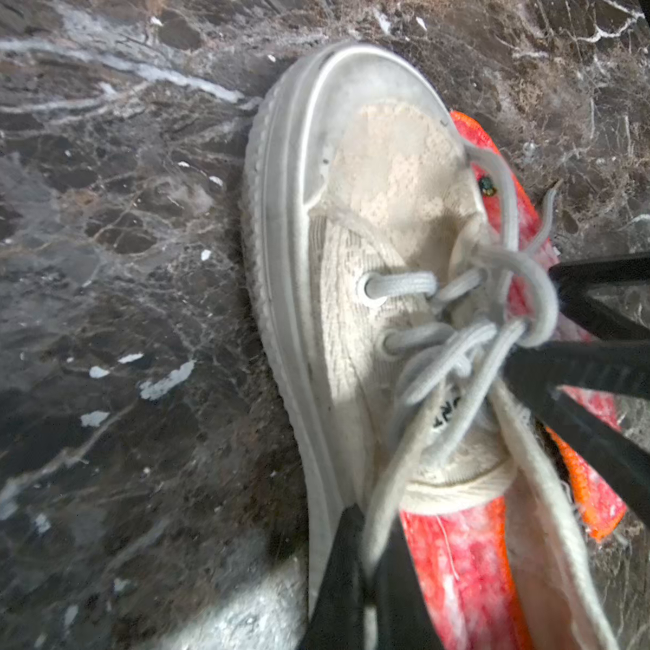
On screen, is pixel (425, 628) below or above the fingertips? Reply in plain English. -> Pixel (425, 628) appears below the fingertips in the image.
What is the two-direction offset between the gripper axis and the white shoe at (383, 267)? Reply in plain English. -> The alignment correction needed for the white shoe at (383, 267) in the end effector's frame is 0.006 m right and 0.053 m up.
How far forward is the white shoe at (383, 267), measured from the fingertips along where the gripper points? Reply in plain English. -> The forward distance from the fingertips along the gripper's pointing direction to the white shoe at (383, 267) is 0.036 m.
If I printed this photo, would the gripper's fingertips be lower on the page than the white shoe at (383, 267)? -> Yes.
